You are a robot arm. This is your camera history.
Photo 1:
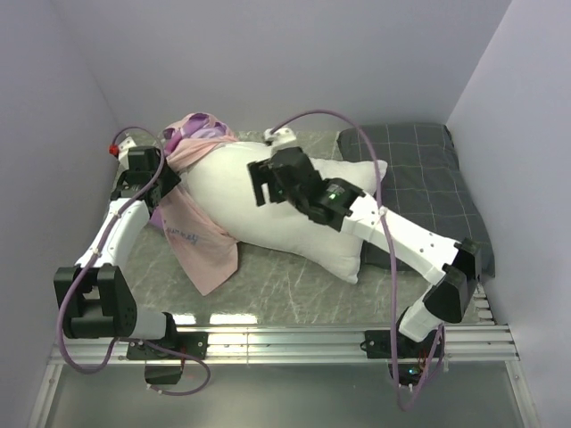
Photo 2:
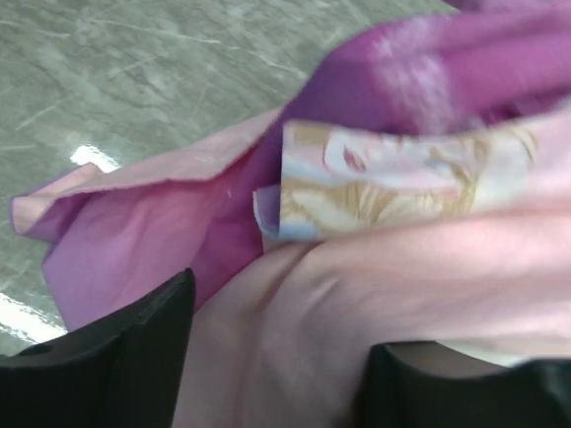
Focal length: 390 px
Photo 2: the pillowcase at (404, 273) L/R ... right
